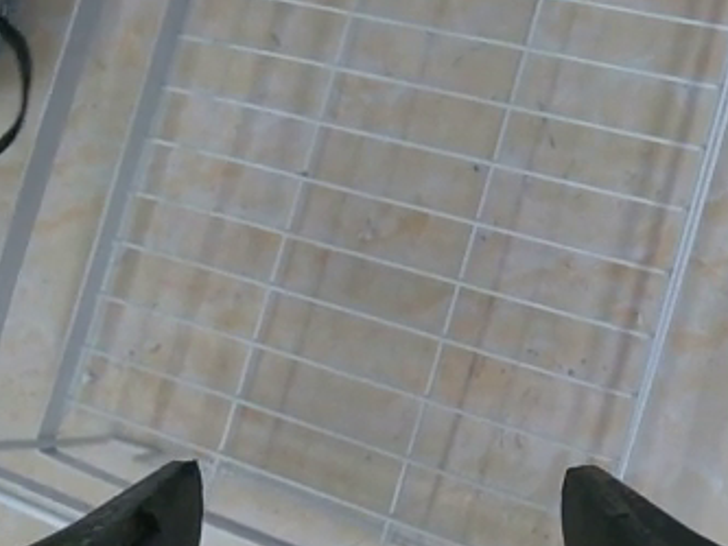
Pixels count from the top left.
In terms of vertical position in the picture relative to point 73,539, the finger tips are further up.
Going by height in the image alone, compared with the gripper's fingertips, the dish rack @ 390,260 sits higher.
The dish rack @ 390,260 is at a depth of 424 millimetres.
